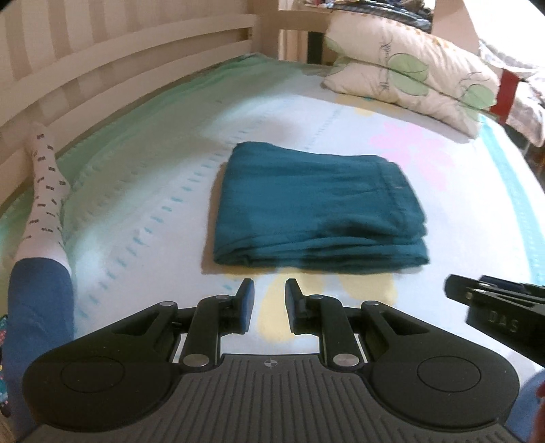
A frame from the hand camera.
Prompt: Would you say the wooden rail at (108, 51) lies more than 26 cm from where the camera is? Return a boolean. If it isn't there, say 'unknown'.
Response: True

Prompt: Find any pants and give the pixel. If it isn't there, say 'unknown'.
Response: (316, 211)

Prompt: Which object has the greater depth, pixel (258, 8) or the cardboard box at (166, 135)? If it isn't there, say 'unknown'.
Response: unknown

